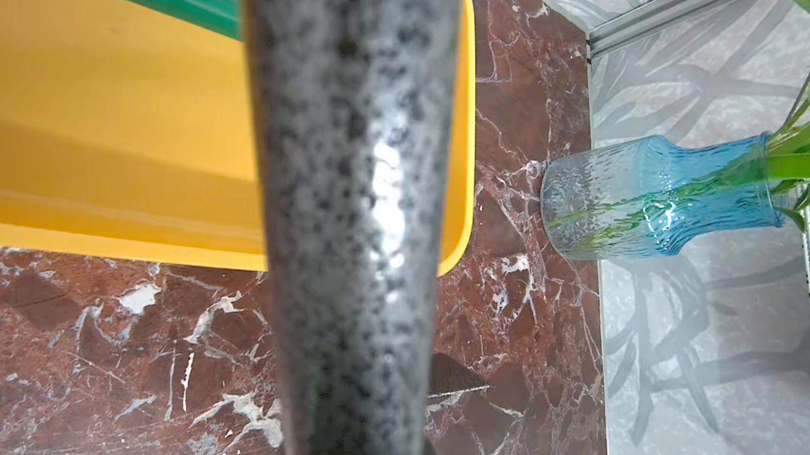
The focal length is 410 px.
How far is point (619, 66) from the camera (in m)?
0.653
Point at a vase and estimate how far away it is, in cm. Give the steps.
Pixel: (632, 198)
Endpoints: (646, 137), (672, 254)
Size in the image = sqrt((672 - 646)**2 + (254 - 137)**2) = 120 px
Actual size ~ 11.7 cm
Depth = focal length * actual size / size in the image = 410 * 11.7 / 120 = 40.0 cm
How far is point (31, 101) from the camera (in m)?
0.215
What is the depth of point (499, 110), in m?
0.467
